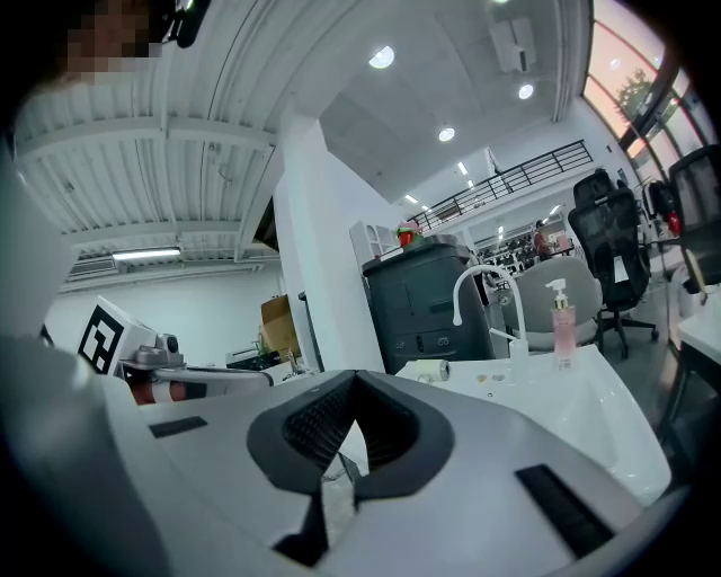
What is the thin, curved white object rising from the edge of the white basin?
A faucet
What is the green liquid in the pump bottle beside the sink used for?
The liquid is pink, not green; it looks like hand soap.
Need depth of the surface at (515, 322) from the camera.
Approx. 59.6 centimeters.
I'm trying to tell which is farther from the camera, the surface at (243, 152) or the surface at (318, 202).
The surface at (243, 152).
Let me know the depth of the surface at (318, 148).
Approx. 100.1 centimeters.
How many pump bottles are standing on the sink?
There is one pump bottle on the sink.
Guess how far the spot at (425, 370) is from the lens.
Approx. 55.2 centimeters.
